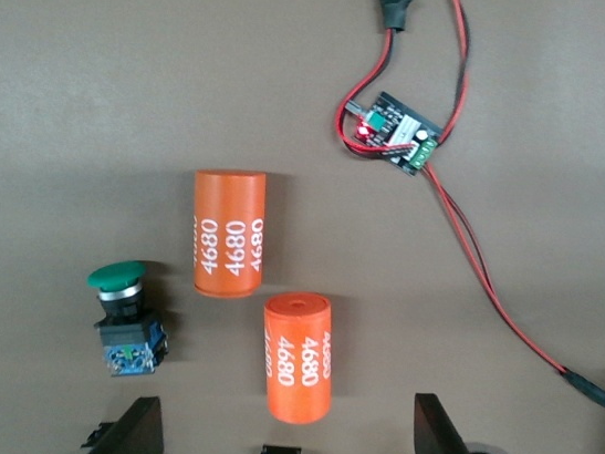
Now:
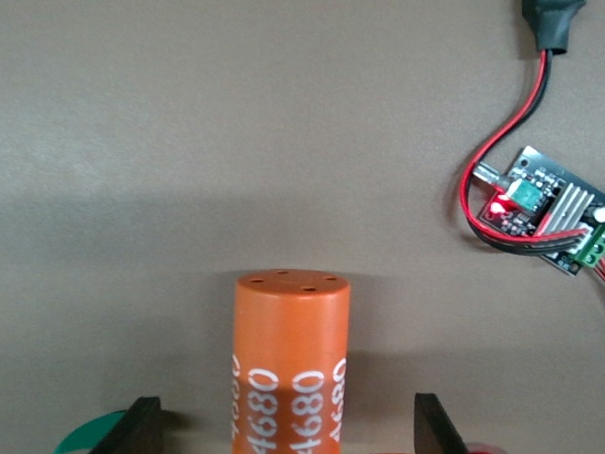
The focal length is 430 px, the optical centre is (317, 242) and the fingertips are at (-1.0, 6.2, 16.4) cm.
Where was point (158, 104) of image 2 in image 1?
[148, 59]
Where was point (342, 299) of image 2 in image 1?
[259, 180]
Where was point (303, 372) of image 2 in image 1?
[232, 221]
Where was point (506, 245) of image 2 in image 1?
[364, 153]
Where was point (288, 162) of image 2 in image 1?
[231, 99]
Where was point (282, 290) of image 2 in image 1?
[222, 173]
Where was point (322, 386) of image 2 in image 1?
[244, 231]
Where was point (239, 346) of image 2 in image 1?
[196, 208]
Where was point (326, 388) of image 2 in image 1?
[247, 233]
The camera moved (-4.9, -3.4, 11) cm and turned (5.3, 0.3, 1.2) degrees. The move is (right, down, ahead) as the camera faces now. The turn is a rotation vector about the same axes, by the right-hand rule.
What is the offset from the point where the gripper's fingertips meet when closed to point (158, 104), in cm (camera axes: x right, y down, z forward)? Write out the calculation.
Match in image 1: (148, 59)
Lens distortion: small, but the shift is too small to rely on once the turn is undone
Depth ≈ 18.3 cm
Right of the camera = (x - centre x) · depth / focal length = (158 - 317) · 18.3 / 430 = -6.8 cm
Down from the camera = (y - centre y) · depth / focal length = (104 - 242) · 18.3 / 430 = -5.9 cm
From the fingertips = (right, down, depth) - fingertips = (-6.8, -5.9, 18.3) - (-1.0, 6.2, 16.4) = (-5.8, -12.1, 1.9) cm
Would the fingertips close on that exact spot? no
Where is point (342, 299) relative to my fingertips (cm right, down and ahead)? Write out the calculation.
Match in image 1: (259, 180)
Lens distortion: small
With the camera's turn undone = (259, 180) rotated by (-5.3, -0.3, -1.2) degrees = (256, 221)
Parallax in x = 256 - 342 = -86 px
Pixels from centre = 256 - 317 = -61 px
Depth = (focal length · move right - pixels from centre · move ahead) / parallax = (430 · (-4.9) - (-61) · 11) / (-86) = (-2107 - (-671)) / (-86) = -1436 / (-86) = 16.7 cm
Right of the camera = (x - centre x) · depth / focal length = (342 - 317) · 16.7 / 430 = 1.0 cm
Down from the camera = (y - centre y) · depth / focal length = (299 - 242) · 16.7 / 430 = 2.2 cm
From the fingertips = (right, down, depth) - fingertips = (1.0, 2.2, 16.7) - (-1.0, 6.2, 16.4) = (2.0, -4.0, 0.3) cm
Would the fingertips close on that exact spot? no
